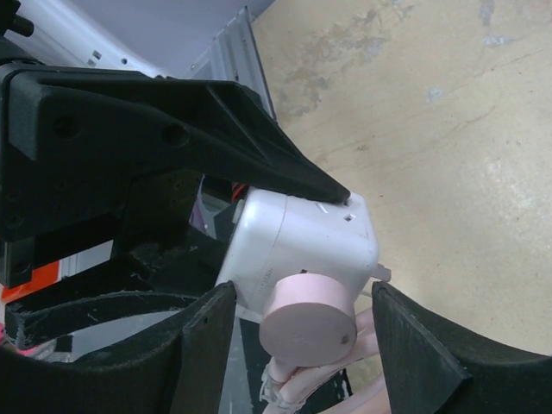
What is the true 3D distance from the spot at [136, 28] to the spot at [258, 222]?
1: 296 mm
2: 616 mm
2: 616 mm
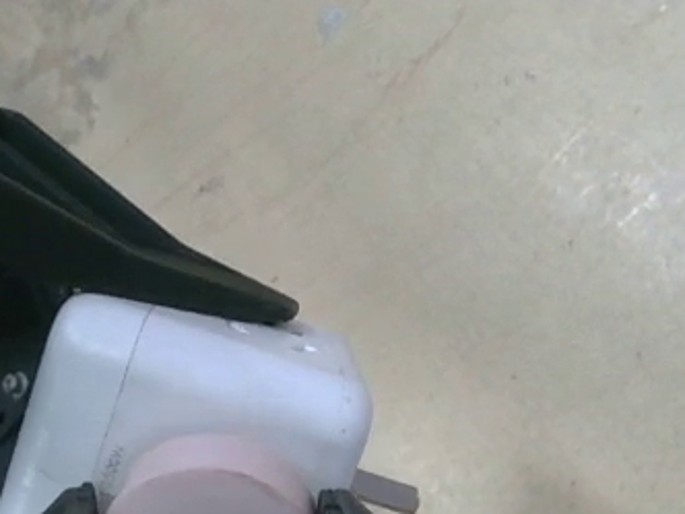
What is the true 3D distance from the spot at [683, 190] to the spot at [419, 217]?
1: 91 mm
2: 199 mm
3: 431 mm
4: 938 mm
1: 91 mm
